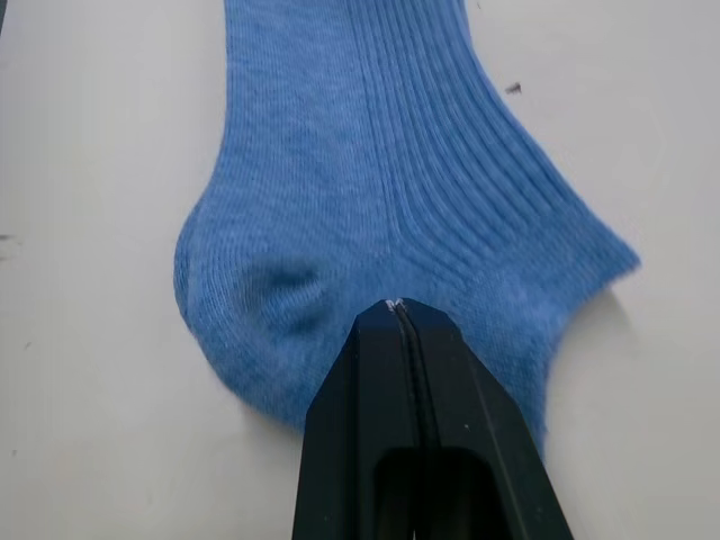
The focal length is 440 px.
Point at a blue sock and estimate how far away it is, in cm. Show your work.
Location: (376, 177)
Endpoints: (198, 203), (606, 228)
Size in pixels = sqrt((606 - 198)**2 + (228 - 203)**2) = 409 px
True size ~ 9.8 cm
Distance from the camera = focal length * true size / size in pixels = 440 * 9.8 / 409 = 10.5 cm
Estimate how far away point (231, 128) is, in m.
0.122
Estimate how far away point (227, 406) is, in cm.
9.8
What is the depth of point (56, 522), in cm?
9.2
